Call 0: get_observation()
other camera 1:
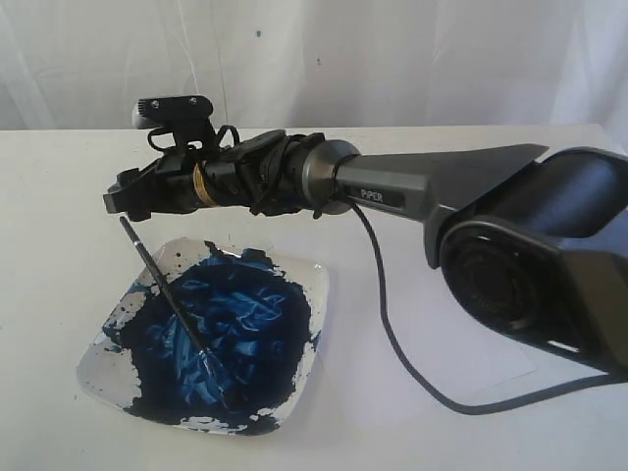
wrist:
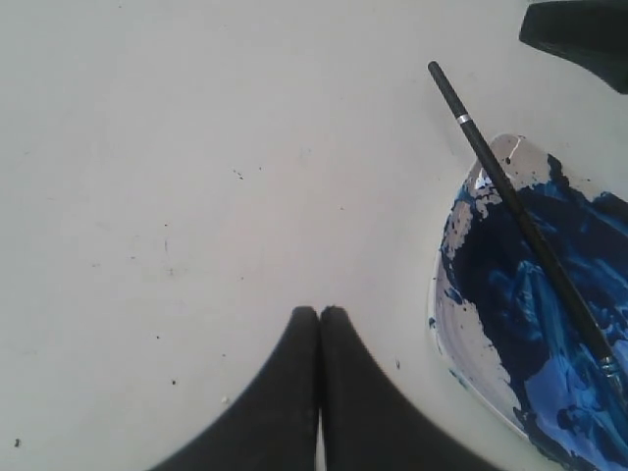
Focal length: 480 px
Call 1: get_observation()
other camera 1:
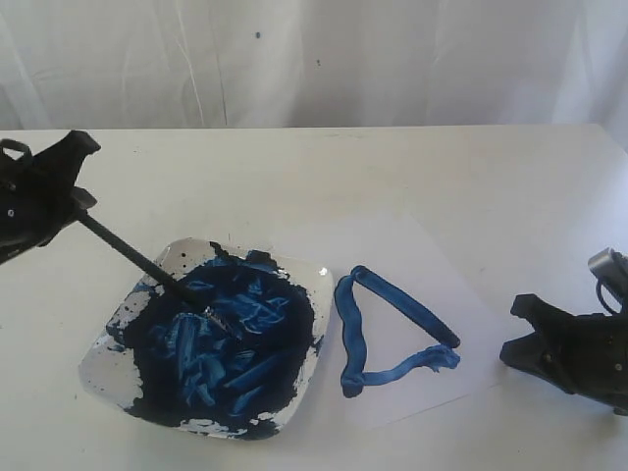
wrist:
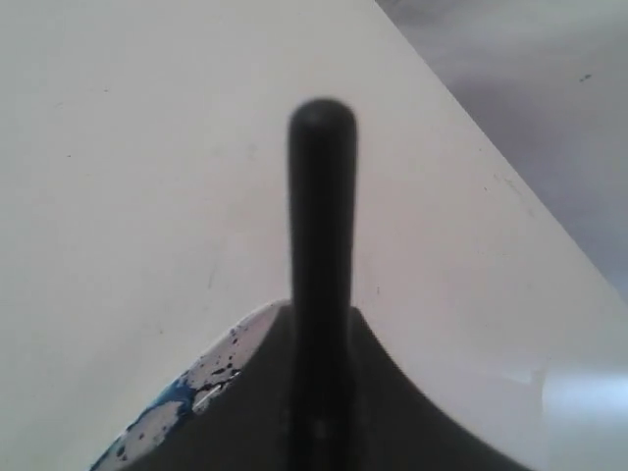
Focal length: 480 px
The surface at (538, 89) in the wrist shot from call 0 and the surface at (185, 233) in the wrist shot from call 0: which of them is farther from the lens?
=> surface at (538, 89) in the wrist shot from call 0
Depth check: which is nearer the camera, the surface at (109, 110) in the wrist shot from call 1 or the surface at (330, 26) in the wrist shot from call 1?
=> surface at (109, 110) in the wrist shot from call 1
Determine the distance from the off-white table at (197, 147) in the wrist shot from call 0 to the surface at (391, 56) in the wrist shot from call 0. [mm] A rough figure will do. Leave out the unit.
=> 227
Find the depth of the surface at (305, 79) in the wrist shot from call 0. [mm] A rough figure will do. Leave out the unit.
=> 385
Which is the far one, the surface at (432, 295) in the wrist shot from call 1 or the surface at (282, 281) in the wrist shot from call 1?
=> surface at (432, 295) in the wrist shot from call 1
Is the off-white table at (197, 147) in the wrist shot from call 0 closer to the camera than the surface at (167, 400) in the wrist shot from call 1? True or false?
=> False.
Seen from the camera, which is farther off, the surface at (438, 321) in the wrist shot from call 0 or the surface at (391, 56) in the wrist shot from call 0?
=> surface at (391, 56) in the wrist shot from call 0
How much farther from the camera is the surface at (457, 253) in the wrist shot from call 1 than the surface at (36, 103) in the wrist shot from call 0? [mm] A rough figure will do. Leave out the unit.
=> 171
